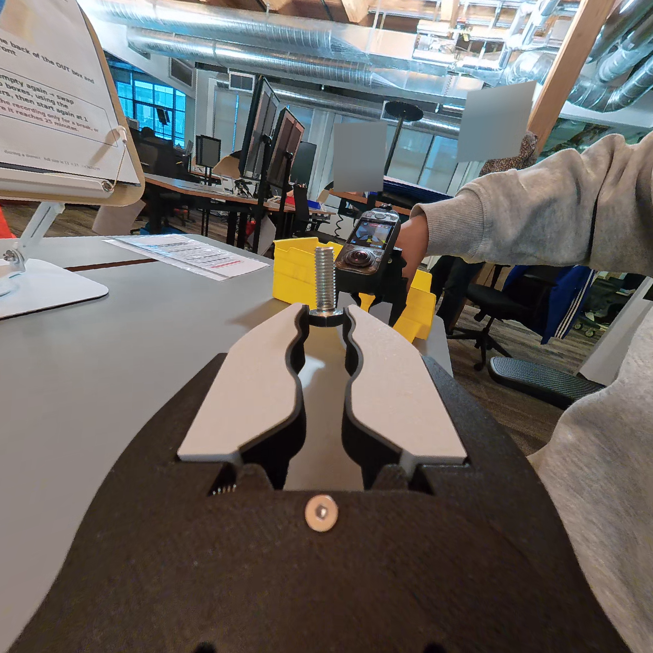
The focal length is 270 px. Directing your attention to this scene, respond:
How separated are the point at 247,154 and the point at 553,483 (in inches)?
47.31

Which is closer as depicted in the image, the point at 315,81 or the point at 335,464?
the point at 335,464

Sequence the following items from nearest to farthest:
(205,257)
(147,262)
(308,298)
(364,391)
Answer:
(364,391) → (308,298) → (147,262) → (205,257)

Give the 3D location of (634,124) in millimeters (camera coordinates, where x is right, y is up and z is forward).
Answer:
(3319, 2178, 2956)

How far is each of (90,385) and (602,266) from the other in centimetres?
55.9

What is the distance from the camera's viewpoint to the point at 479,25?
340.2 centimetres

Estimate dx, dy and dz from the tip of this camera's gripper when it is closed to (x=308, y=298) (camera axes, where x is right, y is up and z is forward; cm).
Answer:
(-3.0, 4.0, 34.4)

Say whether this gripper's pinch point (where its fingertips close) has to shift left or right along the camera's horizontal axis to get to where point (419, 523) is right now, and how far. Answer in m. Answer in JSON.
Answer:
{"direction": "right", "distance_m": 0.018}

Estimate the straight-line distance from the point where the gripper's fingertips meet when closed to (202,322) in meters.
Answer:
0.28

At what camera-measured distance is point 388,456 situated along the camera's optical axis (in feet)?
0.22

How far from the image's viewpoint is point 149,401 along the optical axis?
9.22 inches

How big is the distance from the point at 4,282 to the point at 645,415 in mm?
612

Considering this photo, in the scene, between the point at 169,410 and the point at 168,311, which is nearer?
the point at 169,410

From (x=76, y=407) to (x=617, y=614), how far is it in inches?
14.28

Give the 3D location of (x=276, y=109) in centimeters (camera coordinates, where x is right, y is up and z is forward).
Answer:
(-20.7, 90.2, 114.0)

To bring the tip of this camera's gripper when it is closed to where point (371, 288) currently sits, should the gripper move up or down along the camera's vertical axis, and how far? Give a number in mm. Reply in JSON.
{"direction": "up", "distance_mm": 24}

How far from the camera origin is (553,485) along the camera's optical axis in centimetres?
20.2

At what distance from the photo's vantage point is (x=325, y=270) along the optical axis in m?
0.13

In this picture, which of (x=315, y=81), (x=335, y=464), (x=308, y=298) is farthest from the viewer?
(x=315, y=81)

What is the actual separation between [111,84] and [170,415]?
48.1cm

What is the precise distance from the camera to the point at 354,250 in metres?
0.24

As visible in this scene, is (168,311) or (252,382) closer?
(252,382)

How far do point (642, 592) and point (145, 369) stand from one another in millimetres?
371

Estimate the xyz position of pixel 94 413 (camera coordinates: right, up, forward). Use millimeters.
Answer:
(-179, -67, 211)

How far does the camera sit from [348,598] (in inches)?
1.60

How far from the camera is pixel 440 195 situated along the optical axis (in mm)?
1544

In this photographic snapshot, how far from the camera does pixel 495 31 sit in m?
3.13
